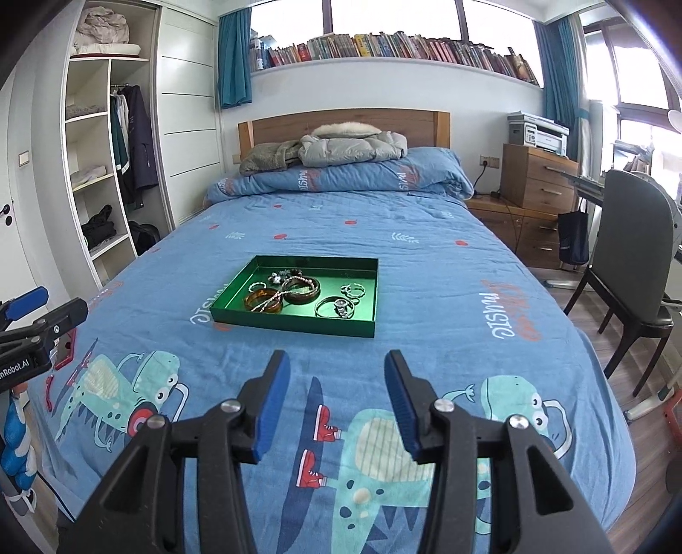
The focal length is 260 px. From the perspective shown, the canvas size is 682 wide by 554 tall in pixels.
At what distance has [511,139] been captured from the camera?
137.0 cm

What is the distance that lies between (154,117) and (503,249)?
1931mm

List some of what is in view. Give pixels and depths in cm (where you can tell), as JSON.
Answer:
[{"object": "silver watch", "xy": [338, 307], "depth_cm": 46.9}, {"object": "grey chair", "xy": [631, 273]}, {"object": "green tray", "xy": [294, 324], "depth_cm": 42.2}]

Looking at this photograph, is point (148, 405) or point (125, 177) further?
point (125, 177)

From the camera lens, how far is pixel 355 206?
3.524 feet

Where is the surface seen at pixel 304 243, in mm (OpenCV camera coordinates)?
(-96, -129, 758)

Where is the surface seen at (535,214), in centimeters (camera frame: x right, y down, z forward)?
(131.9, -48.1, 133.3)

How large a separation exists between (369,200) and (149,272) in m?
0.980

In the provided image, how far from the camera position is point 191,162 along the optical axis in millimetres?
1496

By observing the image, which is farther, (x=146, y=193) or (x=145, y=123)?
(x=146, y=193)

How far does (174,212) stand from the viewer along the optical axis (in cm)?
142.5

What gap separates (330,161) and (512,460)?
1.453 m

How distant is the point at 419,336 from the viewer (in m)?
0.406

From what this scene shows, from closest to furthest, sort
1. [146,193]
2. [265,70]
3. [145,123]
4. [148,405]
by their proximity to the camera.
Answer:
[148,405], [145,123], [146,193], [265,70]

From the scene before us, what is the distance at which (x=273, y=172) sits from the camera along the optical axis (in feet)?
4.527

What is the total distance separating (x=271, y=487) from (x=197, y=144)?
6.733 feet

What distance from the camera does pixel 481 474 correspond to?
0.673ft

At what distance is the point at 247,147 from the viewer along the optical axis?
1.741 meters
